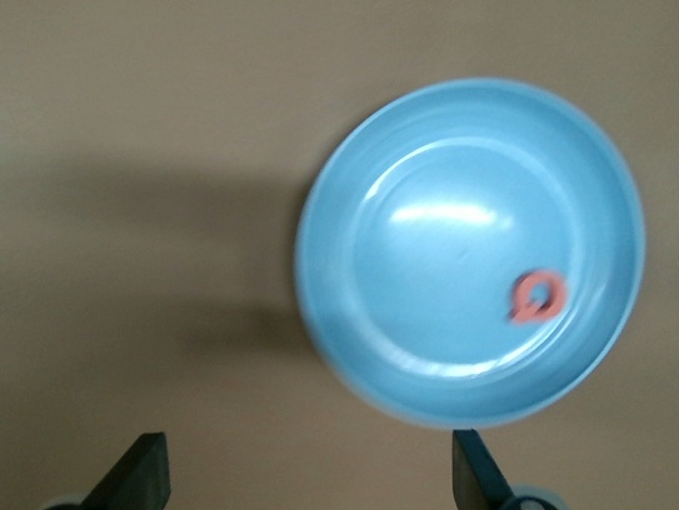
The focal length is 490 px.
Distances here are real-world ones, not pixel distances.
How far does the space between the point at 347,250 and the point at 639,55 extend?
0.21 m

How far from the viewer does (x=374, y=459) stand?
311mm

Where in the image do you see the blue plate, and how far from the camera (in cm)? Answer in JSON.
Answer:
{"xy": [377, 209], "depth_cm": 28.6}

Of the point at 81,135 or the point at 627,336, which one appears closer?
the point at 81,135

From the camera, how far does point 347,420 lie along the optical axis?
307 millimetres

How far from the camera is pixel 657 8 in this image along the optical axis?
0.28 metres

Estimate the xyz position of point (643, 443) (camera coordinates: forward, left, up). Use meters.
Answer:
(0.318, -0.204, -0.126)

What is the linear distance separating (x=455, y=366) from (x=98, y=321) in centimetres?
22.0

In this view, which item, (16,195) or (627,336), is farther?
(627,336)

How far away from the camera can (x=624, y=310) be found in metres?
0.28

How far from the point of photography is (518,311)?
0.29 m

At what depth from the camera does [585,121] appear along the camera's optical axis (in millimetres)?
267

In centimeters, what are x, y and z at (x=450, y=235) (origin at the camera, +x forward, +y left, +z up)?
(29.1, -6.7, 1.2)

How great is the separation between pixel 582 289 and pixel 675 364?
3.56 inches

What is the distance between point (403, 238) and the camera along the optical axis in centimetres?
29.0

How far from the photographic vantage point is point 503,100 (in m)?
0.27

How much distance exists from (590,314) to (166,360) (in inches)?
10.26
